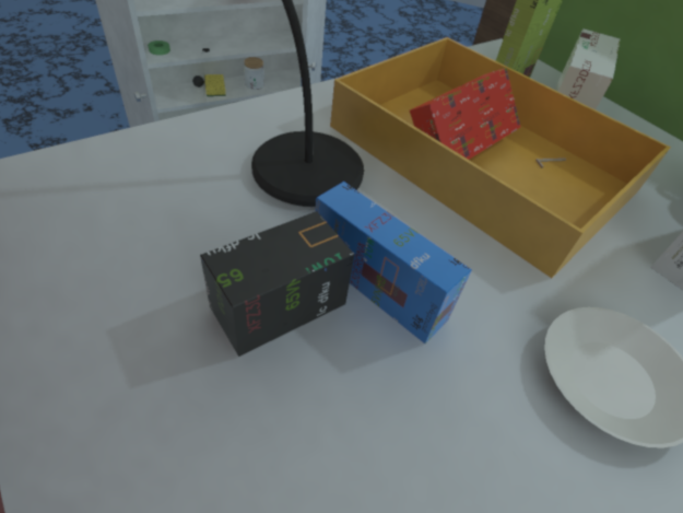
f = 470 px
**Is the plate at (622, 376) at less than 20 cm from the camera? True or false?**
False

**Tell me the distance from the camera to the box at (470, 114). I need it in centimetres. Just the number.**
63.9

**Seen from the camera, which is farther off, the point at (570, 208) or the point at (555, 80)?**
point at (555, 80)

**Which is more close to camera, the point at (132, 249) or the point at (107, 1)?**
point at (132, 249)

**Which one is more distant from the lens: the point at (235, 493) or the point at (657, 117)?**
point at (657, 117)

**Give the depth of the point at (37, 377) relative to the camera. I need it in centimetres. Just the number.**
40.5

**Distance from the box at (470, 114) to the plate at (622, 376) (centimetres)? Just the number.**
37.4

